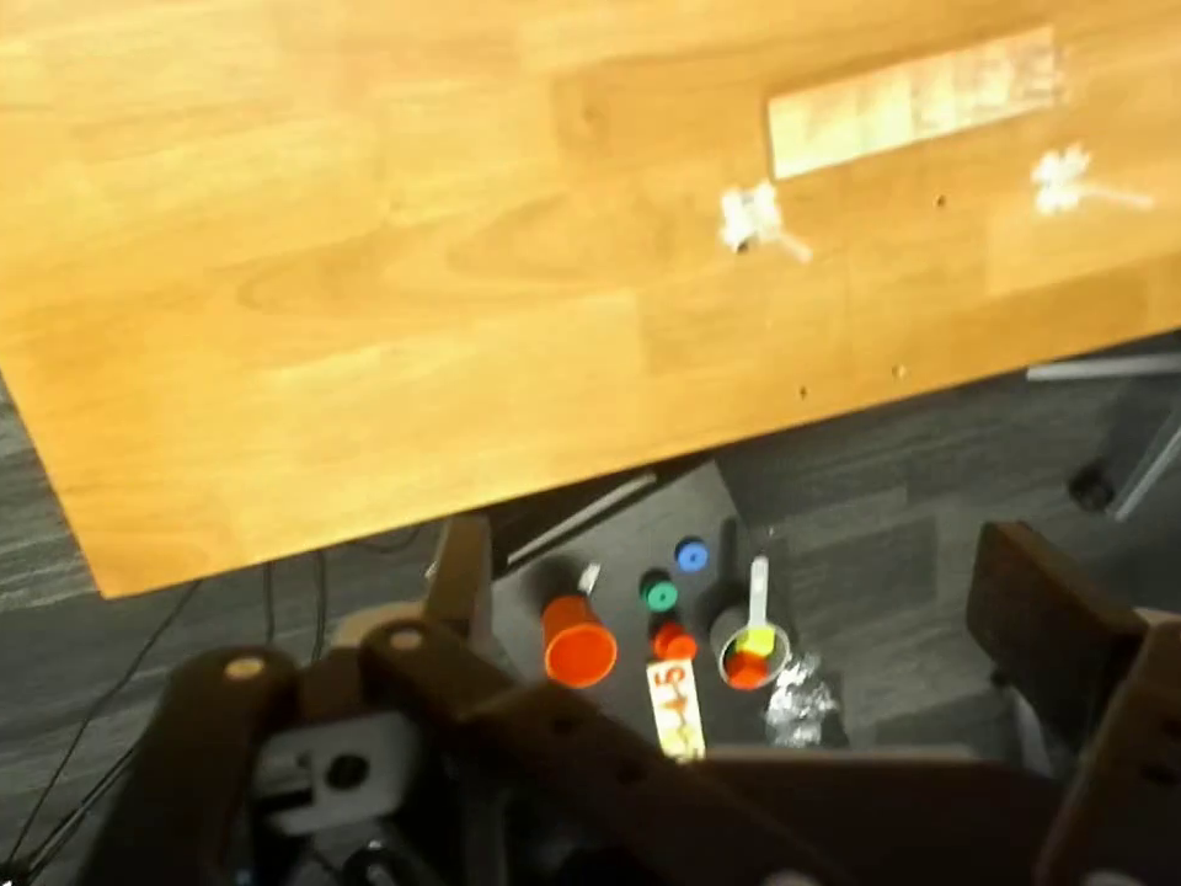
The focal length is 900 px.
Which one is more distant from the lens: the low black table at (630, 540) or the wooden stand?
low black table
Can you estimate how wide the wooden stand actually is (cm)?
5.8
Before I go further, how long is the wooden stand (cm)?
22.3
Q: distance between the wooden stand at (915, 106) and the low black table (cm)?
53.6
